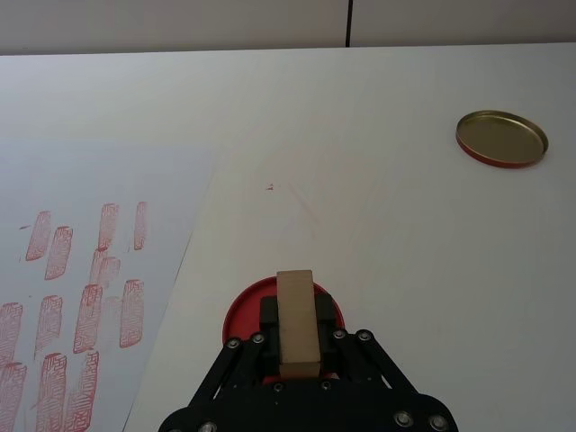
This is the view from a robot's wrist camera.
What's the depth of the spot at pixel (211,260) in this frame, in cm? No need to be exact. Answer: 23
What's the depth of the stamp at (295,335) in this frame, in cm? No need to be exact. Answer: 15
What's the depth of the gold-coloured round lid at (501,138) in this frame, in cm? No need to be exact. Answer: 29
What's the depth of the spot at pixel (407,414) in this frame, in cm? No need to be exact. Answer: 10
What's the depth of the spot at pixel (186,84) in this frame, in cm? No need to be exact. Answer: 35
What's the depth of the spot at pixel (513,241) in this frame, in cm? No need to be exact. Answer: 23
